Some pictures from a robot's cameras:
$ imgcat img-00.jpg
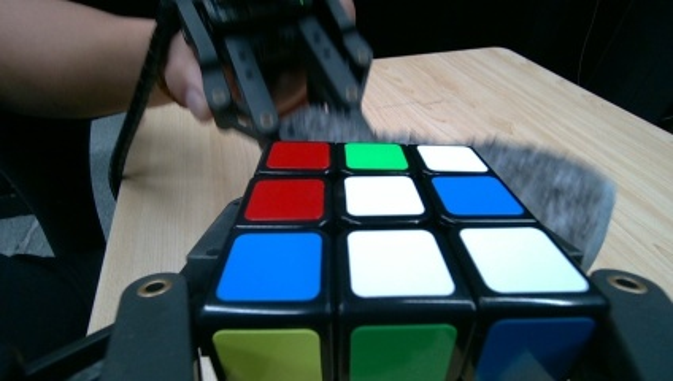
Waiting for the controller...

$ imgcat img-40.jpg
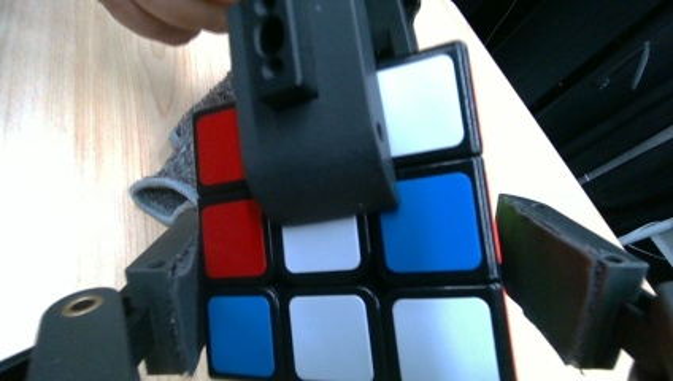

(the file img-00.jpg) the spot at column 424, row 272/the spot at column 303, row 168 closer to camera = the spot at column 424, row 272
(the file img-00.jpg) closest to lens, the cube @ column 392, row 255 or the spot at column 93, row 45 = the cube @ column 392, row 255
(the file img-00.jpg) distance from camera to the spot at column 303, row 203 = 7.9 centimeters
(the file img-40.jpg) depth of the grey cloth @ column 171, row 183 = 15.7 centimeters
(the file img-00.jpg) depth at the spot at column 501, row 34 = 114.4 centimeters
